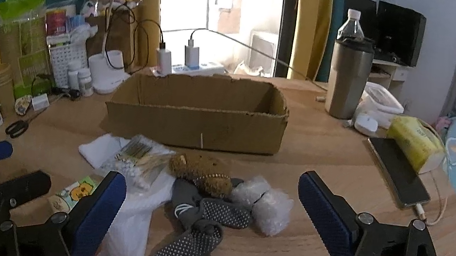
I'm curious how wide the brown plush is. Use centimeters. Approx. 3.7 cm
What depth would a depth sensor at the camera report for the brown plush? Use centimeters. Approx. 23.0 cm
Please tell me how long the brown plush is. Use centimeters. Approx. 7.4 cm
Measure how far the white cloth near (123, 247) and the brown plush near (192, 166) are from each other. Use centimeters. Approx. 11.4 cm
